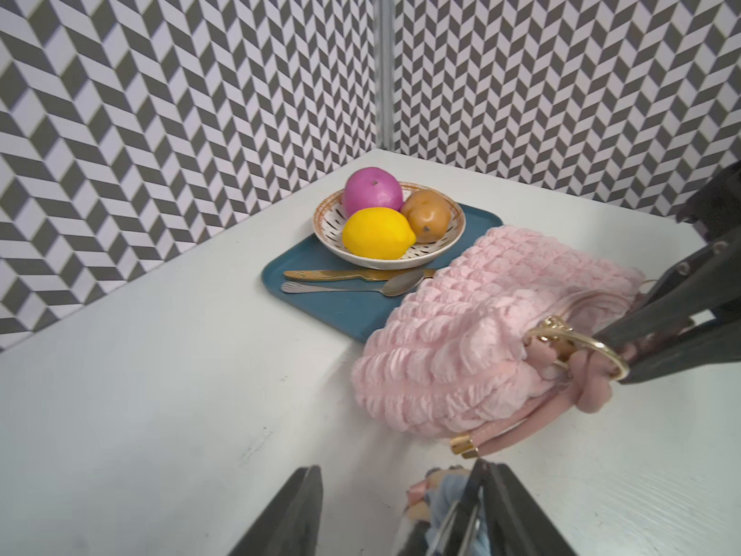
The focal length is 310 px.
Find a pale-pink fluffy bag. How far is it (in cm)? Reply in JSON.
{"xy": [450, 375], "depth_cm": 16.5}
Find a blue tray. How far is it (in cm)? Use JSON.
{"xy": [358, 311], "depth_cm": 32.9}
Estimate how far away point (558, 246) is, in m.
0.210
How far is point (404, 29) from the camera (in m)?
0.602
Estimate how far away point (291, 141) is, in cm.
51.3
